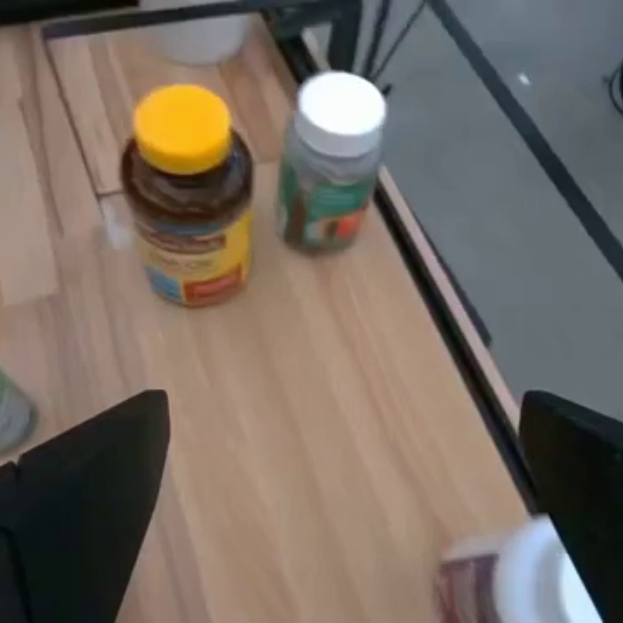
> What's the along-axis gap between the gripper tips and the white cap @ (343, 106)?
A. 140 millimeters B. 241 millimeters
B.
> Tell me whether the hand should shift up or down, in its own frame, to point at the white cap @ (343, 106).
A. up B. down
A.
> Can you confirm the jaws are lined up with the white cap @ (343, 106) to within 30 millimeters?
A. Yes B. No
B.
